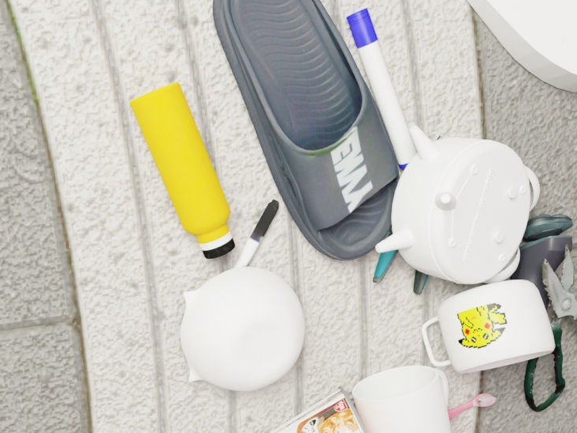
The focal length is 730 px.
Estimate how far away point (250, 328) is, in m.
0.61
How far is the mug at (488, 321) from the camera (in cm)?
67.8
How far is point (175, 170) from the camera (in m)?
0.58
